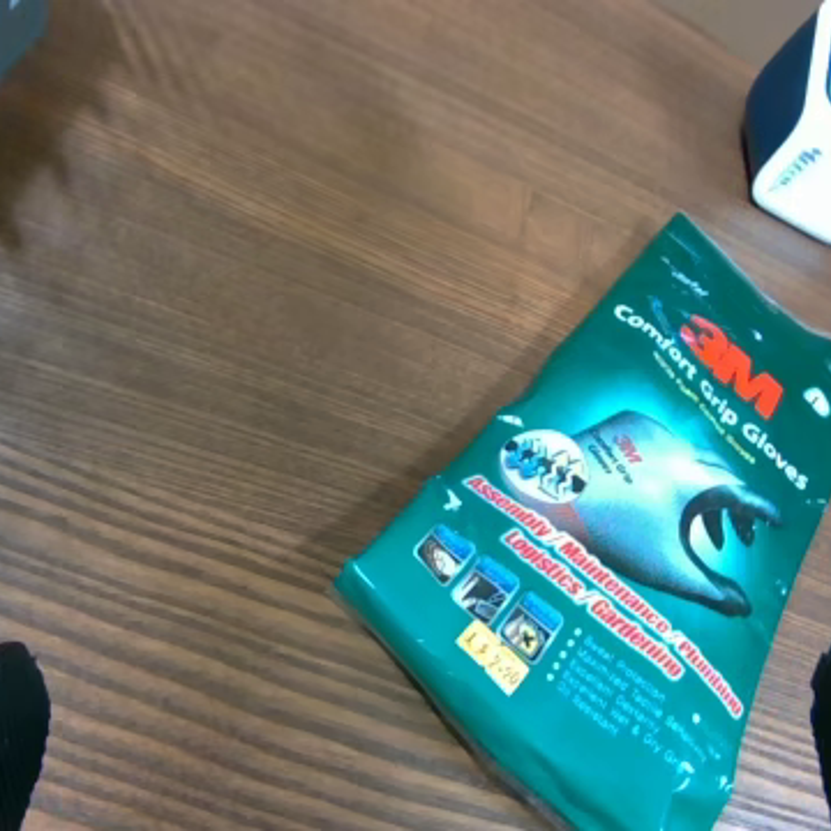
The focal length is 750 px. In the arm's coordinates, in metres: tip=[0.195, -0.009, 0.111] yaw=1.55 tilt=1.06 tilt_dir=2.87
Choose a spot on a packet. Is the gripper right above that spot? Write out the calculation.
Packet: at (566, 587)
Spot straight below the gripper: (222, 780)
Error right in the picture ≈ 0.092 m
Error up in the picture ≈ 0.057 m
Picture right, in the arm's axes = (cos(yaw), sin(yaw)) = (cos(1.55), sin(1.55)) = (0.021, 1.000)
Picture up, in the arm's axes = (-sin(yaw), cos(yaw)) = (-1.000, 0.021)
Move = error right × picture right + error up × picture up = 0.092 × (0.021, 1.000) + 0.057 × (-1.000, 0.021) = (-0.055, 0.093) m
New position = tip + move = (0.195, -0.009) + (-0.055, 0.093) = (0.140, 0.084) m
Distance to move = √((-0.055)² + 0.093²) = 0.108 m
Lined up (within 0.02 m)? 0.108 ≥ 0.02, so no
